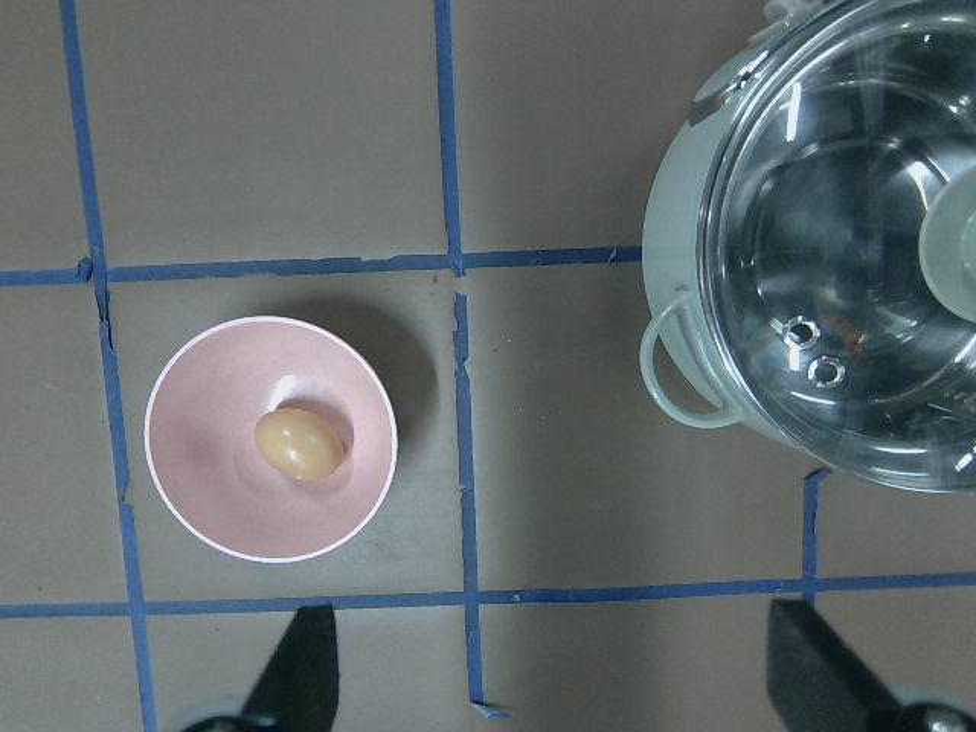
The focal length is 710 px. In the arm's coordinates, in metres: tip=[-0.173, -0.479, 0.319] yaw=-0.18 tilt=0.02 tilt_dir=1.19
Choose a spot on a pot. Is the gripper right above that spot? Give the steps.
Pot: at (812, 220)
Going straight down, the gripper lands at: (512, 407)
Offset right in the picture ≈ 0.153 m
Offset up in the picture ≈ 0.110 m
Picture right, in the arm's axes = (cos(yaw), sin(yaw)) = (cos(-0.18), sin(-0.18)) = (0.984, -0.179)
Picture up, in the arm's axes = (-sin(yaw), cos(yaw)) = (0.179, 0.984)
Move = offset right · picture right + offset up · picture up = 0.153 · (0.984, -0.179) + 0.110 · (0.179, 0.984) = (0.170, 0.081) m
New position = tip + move = (-0.173, -0.479) + (0.170, 0.081) = (-0.003, -0.398) m
Distance to move = √(0.170² + 0.081²) = 0.188 m
Lined up (within 0.02 m)? 0.188 ≥ 0.02, so no
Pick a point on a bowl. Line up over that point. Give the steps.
Bowl: at (249, 366)
Going straight down, the gripper lands at: (512, 407)
Offset right in the picture ≈ -0.174 m
Offset up in the picture ≈ 0.033 m
Picture right, in the arm's axes = (cos(yaw), sin(yaw)) = (cos(-0.18), sin(-0.18)) = (0.984, -0.179)
Picture up, in the arm's axes = (-sin(yaw), cos(yaw)) = (0.179, 0.984)
Move = offset right · picture right + offset up · picture up = -0.174 · (0.984, -0.179) + 0.033 · (0.179, 0.984) = (-0.165, 0.064) m
New position = tip + move = (-0.173, -0.479) + (-0.165, 0.064) = (-0.338, -0.415) m
Distance to move = √((-0.165)² + 0.064²) = 0.177 m
Lined up to begin with (within 0.02 m)? 0.177 ≥ 0.02, so no
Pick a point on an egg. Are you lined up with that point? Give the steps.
Egg: at (296, 441)
Going straight down, the gripper lands at: (512, 407)
Offset right in the picture ≈ -0.139 m
Offset up in the picture ≈ -0.013 m
Picture right, in the arm's axes = (cos(yaw), sin(yaw)) = (cos(-0.18), sin(-0.18)) = (0.984, -0.179)
Picture up, in the arm's axes = (-sin(yaw), cos(yaw)) = (0.179, 0.984)
Move = offset right · picture right + offset up · picture up = -0.139 · (0.984, -0.179) + (-0.013) · (0.179, 0.984) = (-0.139, 0.012) m
New position = tip + move = (-0.173, -0.479) + (-0.139, 0.012) = (-0.312, -0.467) m
Distance to move = √((-0.139)² + 0.012²) = 0.140 m
Lined up (within 0.02 m)? 0.140 ≥ 0.02, so no
